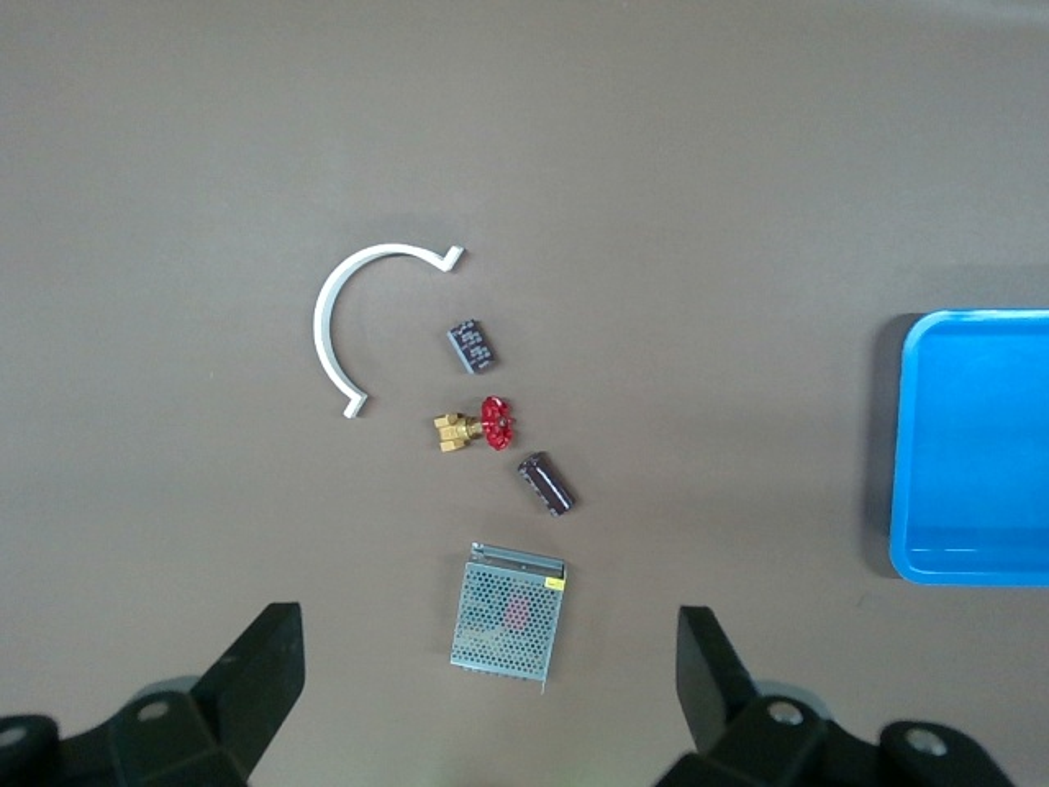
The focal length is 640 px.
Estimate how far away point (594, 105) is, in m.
0.601
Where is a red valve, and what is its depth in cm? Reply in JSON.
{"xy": [497, 422], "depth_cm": 59.8}
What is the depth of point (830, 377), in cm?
62.1
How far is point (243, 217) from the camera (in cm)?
63.0
